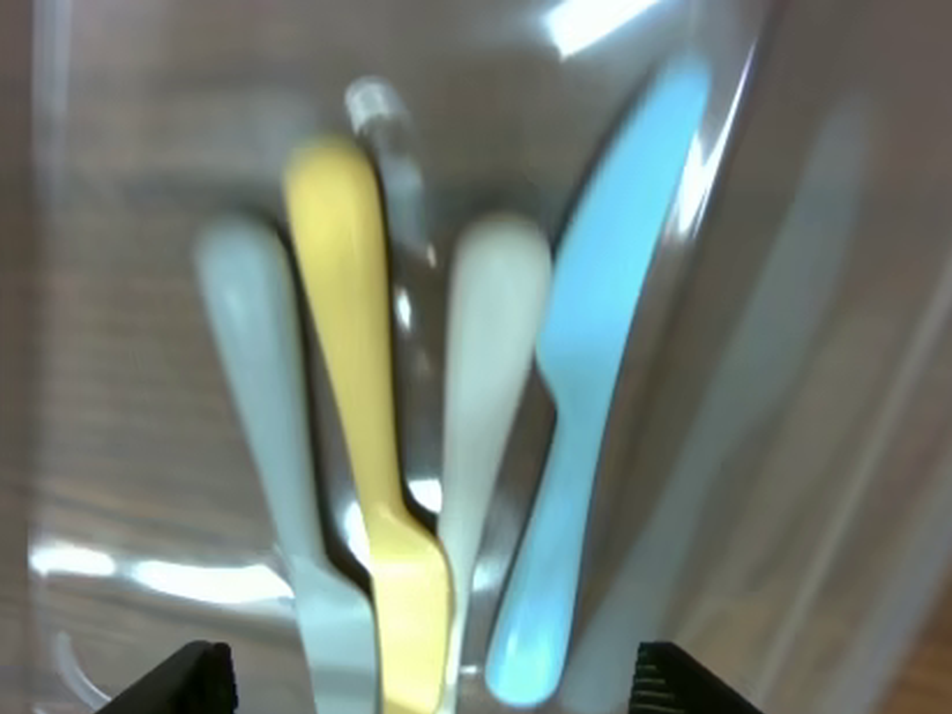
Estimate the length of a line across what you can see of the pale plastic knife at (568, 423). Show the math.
True size ≈ 17.3 cm
Edge pixels: (499, 699), (658, 72)
Size in the image = √((658 − 499)² + (699 − 72)²) = 647 px
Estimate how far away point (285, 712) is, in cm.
24.2
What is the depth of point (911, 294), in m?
0.18
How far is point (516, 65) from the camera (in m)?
0.17
